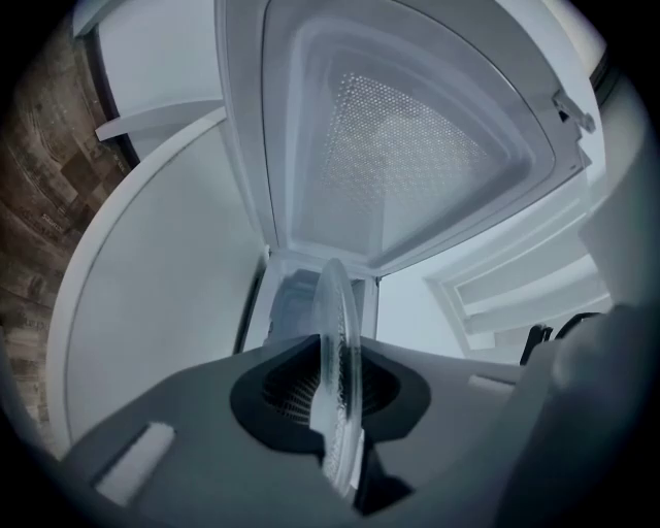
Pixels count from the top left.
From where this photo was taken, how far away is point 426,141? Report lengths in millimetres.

74 millimetres

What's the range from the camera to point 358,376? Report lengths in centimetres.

8.0 centimetres

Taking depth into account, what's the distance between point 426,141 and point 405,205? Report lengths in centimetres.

6.5 centimetres

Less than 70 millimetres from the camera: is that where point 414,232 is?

No

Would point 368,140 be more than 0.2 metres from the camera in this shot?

No

